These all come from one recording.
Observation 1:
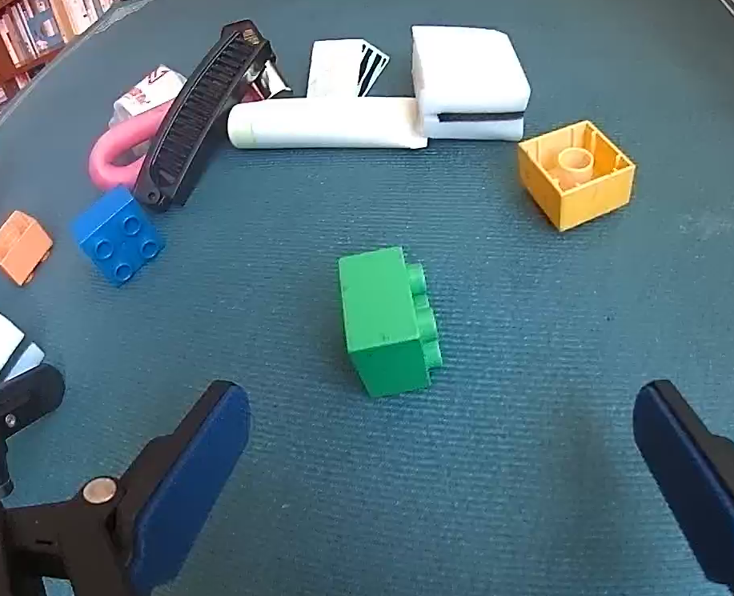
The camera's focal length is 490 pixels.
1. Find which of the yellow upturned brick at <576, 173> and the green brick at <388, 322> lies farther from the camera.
The yellow upturned brick
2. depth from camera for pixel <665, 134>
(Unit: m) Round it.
Approx. 0.19 m
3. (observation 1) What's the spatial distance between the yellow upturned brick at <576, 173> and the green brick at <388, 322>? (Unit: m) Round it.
Approx. 0.09 m
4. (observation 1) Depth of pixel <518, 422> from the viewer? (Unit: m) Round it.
Approx. 0.13 m
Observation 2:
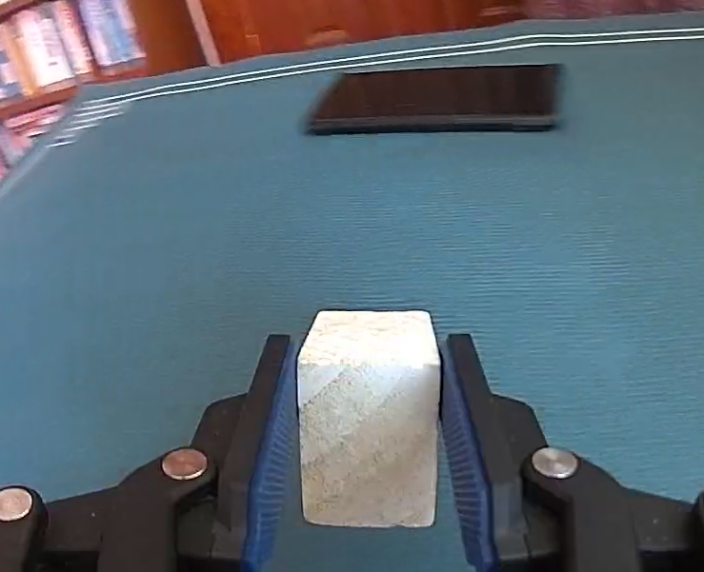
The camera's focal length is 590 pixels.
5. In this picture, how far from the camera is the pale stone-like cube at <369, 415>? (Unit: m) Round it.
Approx. 0.12 m
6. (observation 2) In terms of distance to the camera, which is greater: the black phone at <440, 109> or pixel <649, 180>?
The black phone at <440, 109>
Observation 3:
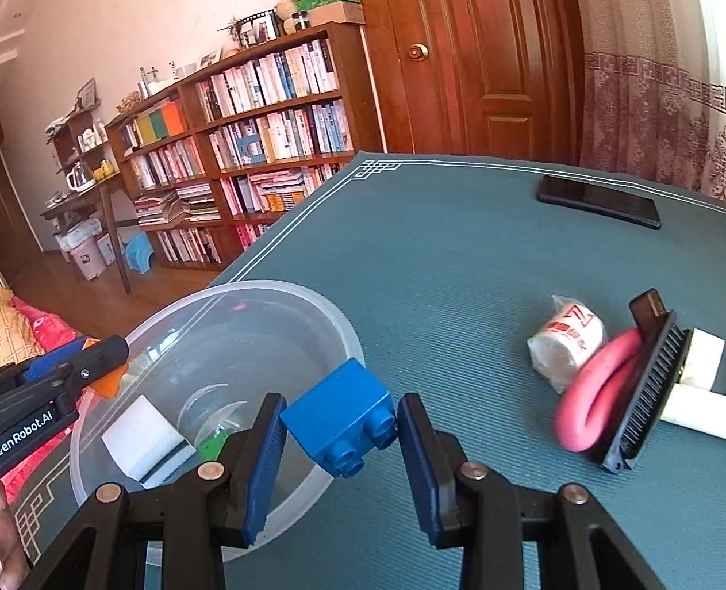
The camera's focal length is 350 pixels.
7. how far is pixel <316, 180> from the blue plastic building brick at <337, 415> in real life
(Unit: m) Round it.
Approx. 1.43 m
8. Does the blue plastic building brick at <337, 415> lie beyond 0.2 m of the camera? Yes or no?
No
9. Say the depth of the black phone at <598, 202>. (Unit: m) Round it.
Approx. 0.35 m
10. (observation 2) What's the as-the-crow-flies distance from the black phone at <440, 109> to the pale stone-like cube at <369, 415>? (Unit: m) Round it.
Approx. 0.27 m
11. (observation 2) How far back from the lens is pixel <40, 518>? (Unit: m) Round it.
Approx. 0.07 m
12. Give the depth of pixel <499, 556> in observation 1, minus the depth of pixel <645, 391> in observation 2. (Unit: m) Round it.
-0.07 m
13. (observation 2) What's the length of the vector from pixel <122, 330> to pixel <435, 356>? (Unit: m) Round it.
Approx. 0.21 m
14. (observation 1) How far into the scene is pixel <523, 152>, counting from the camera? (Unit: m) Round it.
Approx. 0.17 m
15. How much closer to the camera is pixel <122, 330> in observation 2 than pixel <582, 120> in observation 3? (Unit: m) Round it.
0.70 m
